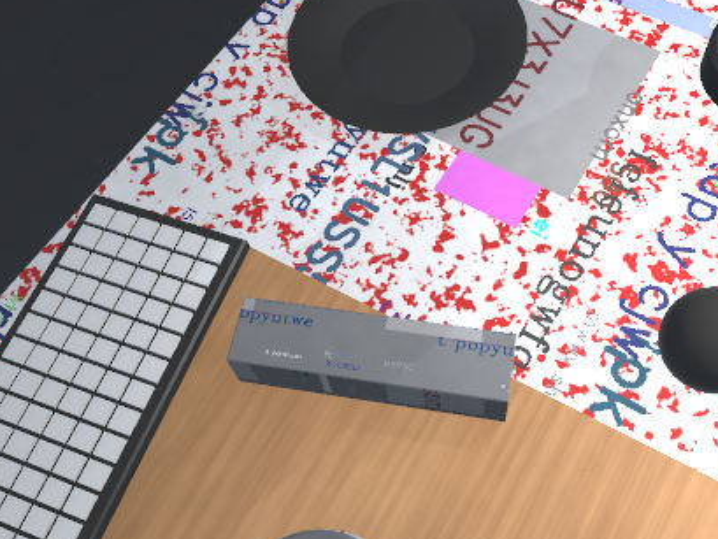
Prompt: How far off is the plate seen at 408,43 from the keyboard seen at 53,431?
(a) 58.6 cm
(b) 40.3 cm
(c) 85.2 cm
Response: b

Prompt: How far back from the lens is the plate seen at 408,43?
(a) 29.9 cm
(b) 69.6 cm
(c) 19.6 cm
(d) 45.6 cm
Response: b

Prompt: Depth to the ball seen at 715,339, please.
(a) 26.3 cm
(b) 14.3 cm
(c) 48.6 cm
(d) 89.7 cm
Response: c

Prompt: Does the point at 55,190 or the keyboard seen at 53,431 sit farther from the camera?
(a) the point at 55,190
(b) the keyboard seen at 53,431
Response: a

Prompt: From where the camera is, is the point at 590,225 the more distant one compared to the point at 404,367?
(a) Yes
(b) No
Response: a

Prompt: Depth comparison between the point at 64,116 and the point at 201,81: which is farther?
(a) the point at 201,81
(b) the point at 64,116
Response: b

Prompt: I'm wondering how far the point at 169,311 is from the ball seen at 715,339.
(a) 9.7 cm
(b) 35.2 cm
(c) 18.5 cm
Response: b

